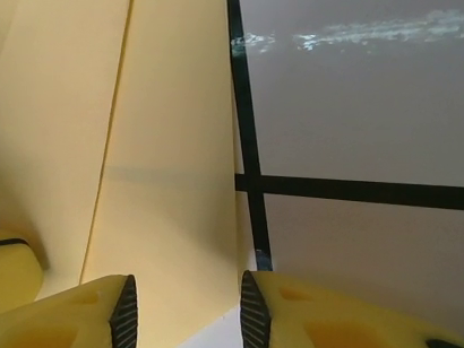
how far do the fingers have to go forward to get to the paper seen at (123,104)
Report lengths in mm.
36
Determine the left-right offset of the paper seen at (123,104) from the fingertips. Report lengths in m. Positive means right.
-0.016
